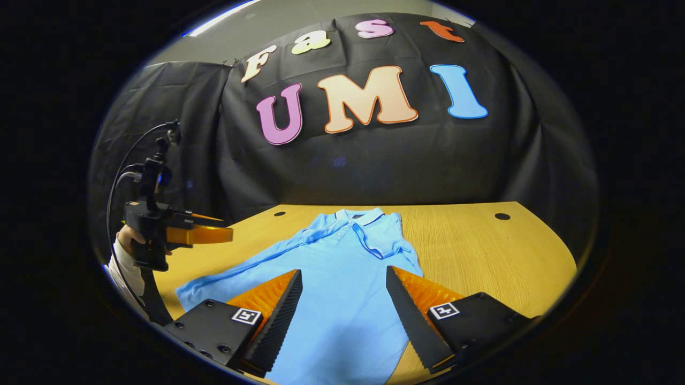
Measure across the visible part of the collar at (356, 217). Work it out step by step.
Physical size ≈ 14.9 cm
Endpoints: (336, 218), (380, 216)
Size in the image = √((380 - 336)² + (218 - 216)²) = 44 px
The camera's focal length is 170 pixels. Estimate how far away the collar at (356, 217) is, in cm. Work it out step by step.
Distance from the camera = focal length × physical size / size in the image = 170 × 14.9 / 44 = 57.6 cm
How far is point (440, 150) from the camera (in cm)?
53.3
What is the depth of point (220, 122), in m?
0.810
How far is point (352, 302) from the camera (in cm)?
22.6
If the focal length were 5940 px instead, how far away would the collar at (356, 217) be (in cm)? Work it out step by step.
Distance from the camera = focal length × physical size / size in the image = 5940 × 14.9 / 44 = 2011.5 cm
